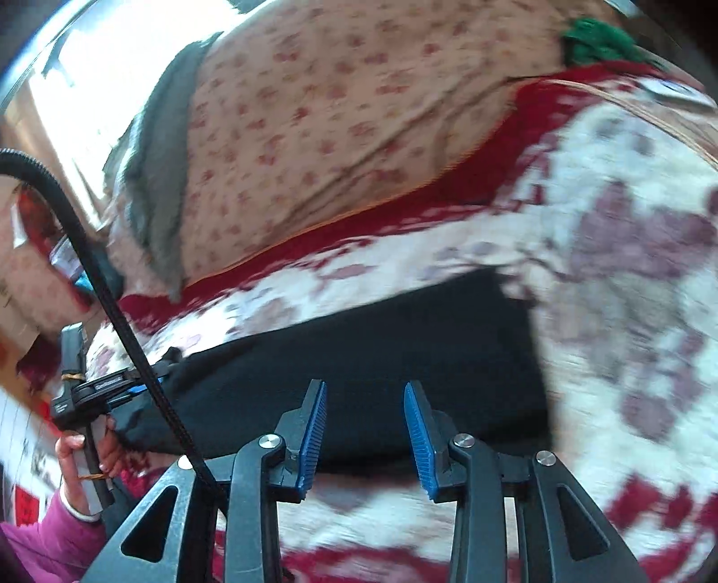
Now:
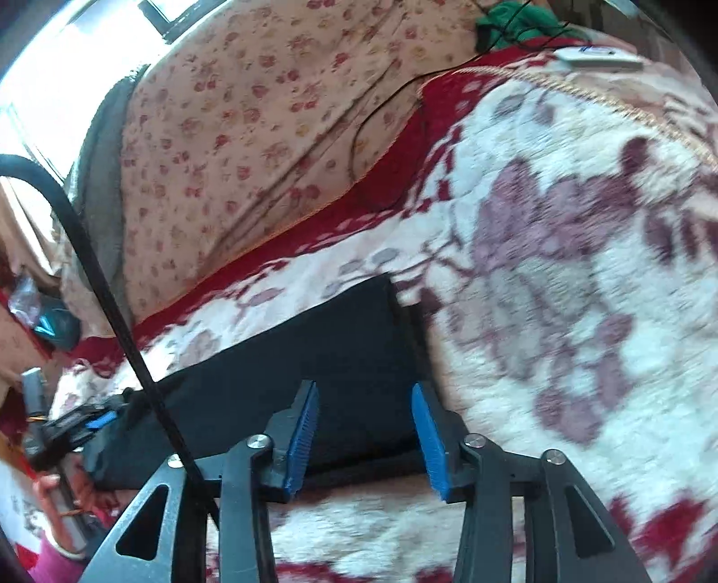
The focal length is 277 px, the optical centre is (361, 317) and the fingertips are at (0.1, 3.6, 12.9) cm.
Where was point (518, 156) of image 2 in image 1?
[616, 178]
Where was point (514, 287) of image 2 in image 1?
[609, 296]
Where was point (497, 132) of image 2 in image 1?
[595, 151]
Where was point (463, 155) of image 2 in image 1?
[561, 165]
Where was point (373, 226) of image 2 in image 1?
[464, 218]
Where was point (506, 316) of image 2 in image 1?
[599, 322]
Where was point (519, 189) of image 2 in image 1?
[617, 208]
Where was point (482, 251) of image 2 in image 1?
[578, 259]
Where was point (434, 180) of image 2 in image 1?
[527, 184]
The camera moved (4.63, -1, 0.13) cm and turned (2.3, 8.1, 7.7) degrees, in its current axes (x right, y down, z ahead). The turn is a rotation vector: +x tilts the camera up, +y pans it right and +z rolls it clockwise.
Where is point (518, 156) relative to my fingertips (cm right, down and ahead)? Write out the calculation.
Match in image 1: (616, 178)
Lens distortion: too large to triangulate
Depth ≈ 13.9 cm
Right of the camera ≈ 10.5 cm
Down from the camera ≈ -10.8 cm
From the fingertips = (right, down, depth) - fingertips = (10.5, -10.8, 13.9) - (0.1, 3.6, 12.9) = (10.4, -14.4, 1.0) cm
Between the fingers? no
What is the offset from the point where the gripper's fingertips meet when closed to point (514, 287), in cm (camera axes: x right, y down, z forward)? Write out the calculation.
Match in image 1: (609, 296)
Lens distortion: too large to triangulate
Depth ≈ 14.6 cm
Right of the camera ≈ 9.1 cm
Down from the camera ≈ -1.8 cm
From the fingertips = (right, down, depth) - fingertips = (9.1, -1.8, 14.6) - (0.1, 3.6, 12.9) = (9.0, -5.4, 1.7) cm
Between the fingers? no
